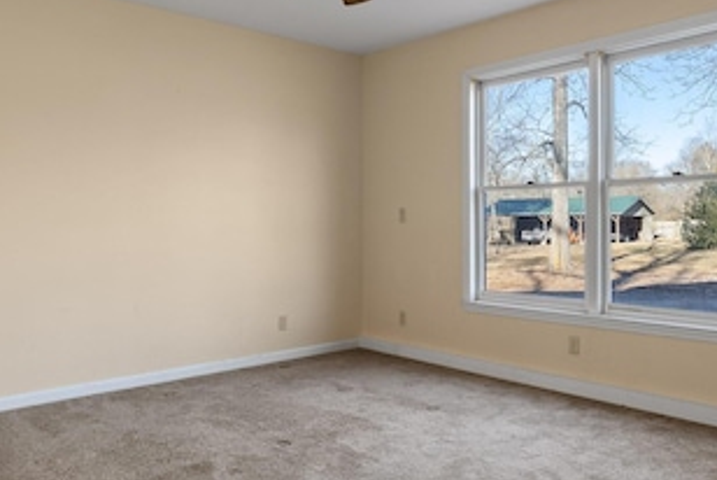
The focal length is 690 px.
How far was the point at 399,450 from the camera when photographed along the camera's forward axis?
3.48m

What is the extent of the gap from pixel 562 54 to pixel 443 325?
2.24 m

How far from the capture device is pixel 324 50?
589cm

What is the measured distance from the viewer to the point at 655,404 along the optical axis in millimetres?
4065

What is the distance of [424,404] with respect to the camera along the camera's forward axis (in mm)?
4318

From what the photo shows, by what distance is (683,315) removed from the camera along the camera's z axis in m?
4.06

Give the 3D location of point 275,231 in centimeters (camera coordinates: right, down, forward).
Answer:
(-66, -7, 562)

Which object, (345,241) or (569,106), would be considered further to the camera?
(345,241)

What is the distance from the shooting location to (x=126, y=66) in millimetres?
4773

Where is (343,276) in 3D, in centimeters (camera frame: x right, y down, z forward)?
(-12, 31, 607)

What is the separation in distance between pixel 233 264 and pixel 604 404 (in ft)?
9.38

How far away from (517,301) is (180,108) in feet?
9.33

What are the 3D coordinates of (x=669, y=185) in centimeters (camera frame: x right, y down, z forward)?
(191, -34, 411)

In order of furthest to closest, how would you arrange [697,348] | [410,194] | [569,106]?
1. [410,194]
2. [569,106]
3. [697,348]

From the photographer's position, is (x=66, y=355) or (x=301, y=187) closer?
(x=66, y=355)

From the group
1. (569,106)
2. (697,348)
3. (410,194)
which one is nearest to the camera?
(697,348)

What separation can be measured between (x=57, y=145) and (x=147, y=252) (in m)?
0.93

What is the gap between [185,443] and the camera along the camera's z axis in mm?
3644

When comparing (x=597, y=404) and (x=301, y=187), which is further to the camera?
(x=301, y=187)

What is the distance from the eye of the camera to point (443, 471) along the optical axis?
125 inches

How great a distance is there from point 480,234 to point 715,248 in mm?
1791

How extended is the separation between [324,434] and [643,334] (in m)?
2.03

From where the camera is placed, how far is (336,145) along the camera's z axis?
5992 millimetres
